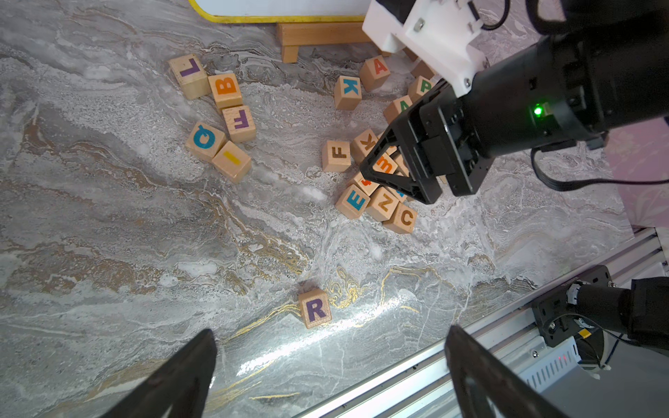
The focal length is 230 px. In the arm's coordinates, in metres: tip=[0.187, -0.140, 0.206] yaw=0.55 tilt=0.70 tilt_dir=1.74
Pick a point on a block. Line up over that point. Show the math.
Block: pixel (186, 67)
Going straight down, the gripper lands at: (282, 279)
Error right in the picture ~ -0.114 m
Error up in the picture ~ 0.219 m
Picture right, in the arm's axes = (cos(yaw), sin(yaw)) = (cos(0.55), sin(0.55)) = (0.853, 0.523)
Picture up, in the arm's axes = (-sin(yaw), cos(yaw)) = (-0.523, 0.853)
Move = error right * picture right + error up * picture up = -0.114 * (0.853, 0.523) + 0.219 * (-0.523, 0.853) = (-0.212, 0.127) m
Target = tip + move = (0.187, -0.140) + (-0.212, 0.127) = (-0.025, -0.013) m
Length of the move = sqrt((-0.212)**2 + 0.127**2) = 0.247 m
Lined up to begin with (within 0.02 m)? 0.247 >= 0.02, so no
